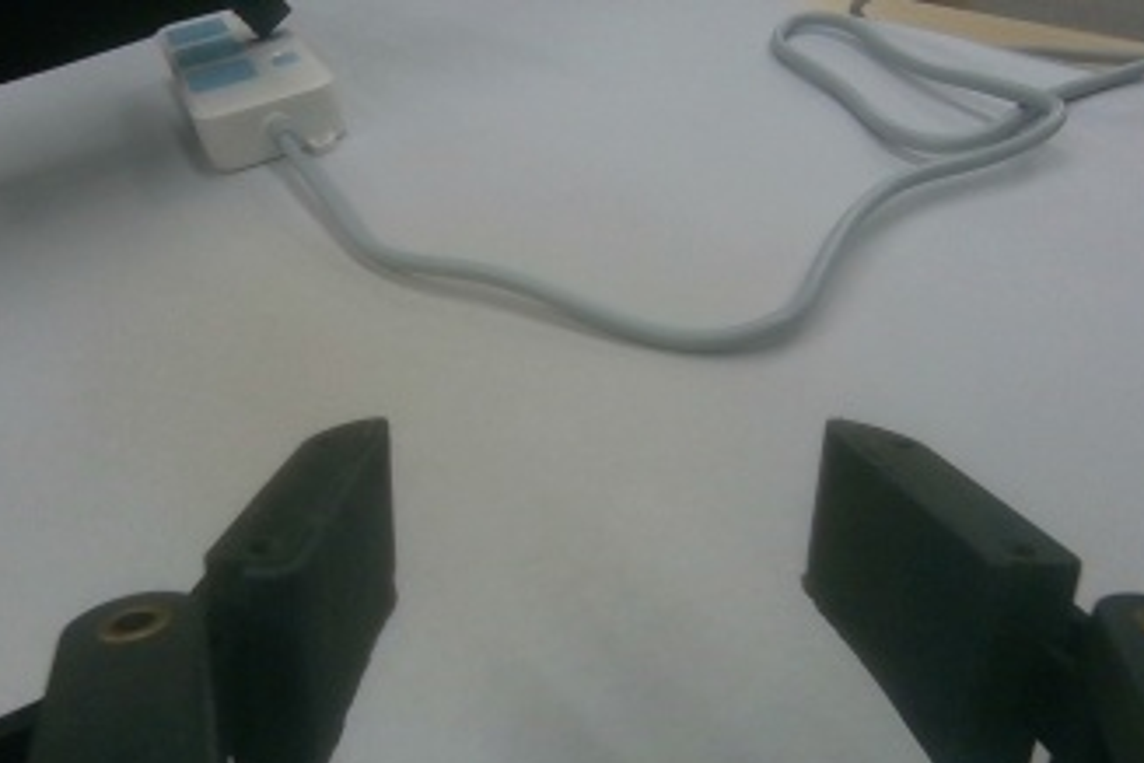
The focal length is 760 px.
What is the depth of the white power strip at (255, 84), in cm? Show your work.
Physical size ~ 6.9 cm
Opposite edges: (183, 104), (325, 66)
Apparent size = sqrt((325 - 183)**2 + (104 - 66)**2) = 147 px
Depth = focal length * physical size / apparent size = 760 * 6.9 / 147 = 35.7 cm
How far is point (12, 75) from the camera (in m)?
0.494
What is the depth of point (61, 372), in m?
0.272
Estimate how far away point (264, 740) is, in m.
0.070
